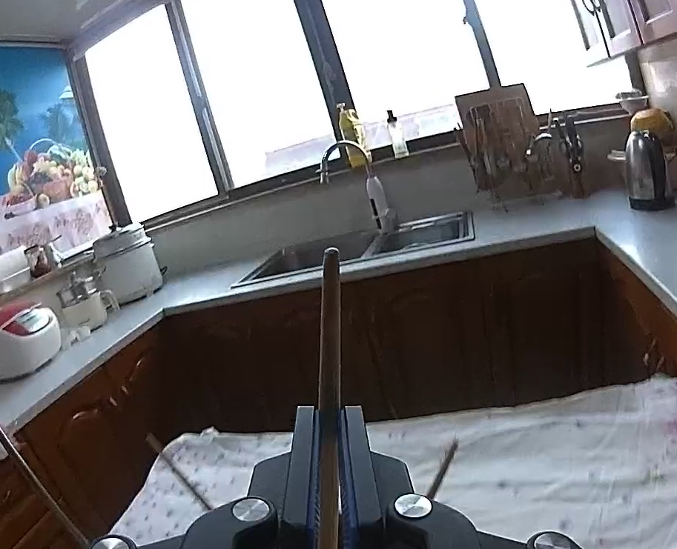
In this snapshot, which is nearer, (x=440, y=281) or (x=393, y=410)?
(x=440, y=281)

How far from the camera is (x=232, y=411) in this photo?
62.00 inches

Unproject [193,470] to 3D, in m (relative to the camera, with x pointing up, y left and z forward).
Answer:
(-0.298, 0.222, 0.630)

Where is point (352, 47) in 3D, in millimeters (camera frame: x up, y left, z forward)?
(968, -66, 1775)

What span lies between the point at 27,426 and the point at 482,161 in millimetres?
1574

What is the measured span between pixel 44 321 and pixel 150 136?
3.984ft

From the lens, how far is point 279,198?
1919 mm

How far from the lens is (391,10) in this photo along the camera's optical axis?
5.544 feet

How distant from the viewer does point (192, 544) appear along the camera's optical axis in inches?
2.48

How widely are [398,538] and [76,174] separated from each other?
2404mm

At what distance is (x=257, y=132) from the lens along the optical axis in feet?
6.535

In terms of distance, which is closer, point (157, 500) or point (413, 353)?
point (157, 500)

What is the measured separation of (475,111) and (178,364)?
1.357m

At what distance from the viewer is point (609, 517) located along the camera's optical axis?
1.141ft

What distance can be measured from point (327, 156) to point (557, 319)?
3.243 ft

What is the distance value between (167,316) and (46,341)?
444 millimetres

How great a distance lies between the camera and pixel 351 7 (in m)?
1.721

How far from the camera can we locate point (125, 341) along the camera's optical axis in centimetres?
131.2

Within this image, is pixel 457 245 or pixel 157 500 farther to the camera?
pixel 457 245

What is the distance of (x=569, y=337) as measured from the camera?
1.200m

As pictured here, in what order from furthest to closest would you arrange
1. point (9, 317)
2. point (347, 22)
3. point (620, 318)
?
point (347, 22) > point (9, 317) > point (620, 318)

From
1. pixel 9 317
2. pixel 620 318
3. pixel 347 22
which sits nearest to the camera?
pixel 620 318

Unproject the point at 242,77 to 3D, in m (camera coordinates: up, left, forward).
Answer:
(0.908, 0.433, 1.929)
